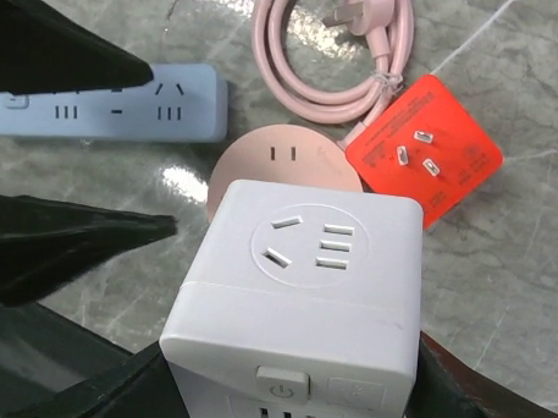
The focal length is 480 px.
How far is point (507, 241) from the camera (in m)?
0.31
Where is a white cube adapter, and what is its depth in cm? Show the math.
Pixel: (289, 340)
Edges: (176, 301), (417, 338)
Size in pixels = sqrt((417 - 176)^2 + (338 - 301)^2) = 244 px
Actual size: about 5.7 cm
Distance from the camera = focal length * actual size / size in pixels = 480 * 5.7 / 244 = 11.2 cm
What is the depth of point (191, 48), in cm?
30.8
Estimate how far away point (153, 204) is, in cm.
34.1
